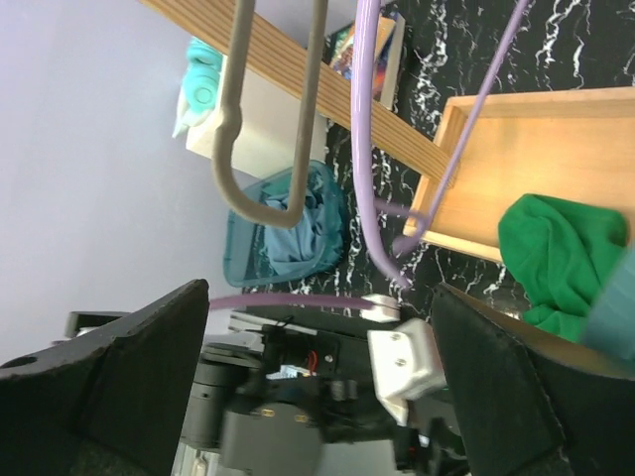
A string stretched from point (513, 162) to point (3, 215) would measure 899 millimetres.
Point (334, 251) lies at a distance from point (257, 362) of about 471 millimetres.
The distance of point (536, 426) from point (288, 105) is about 854 millimetres.
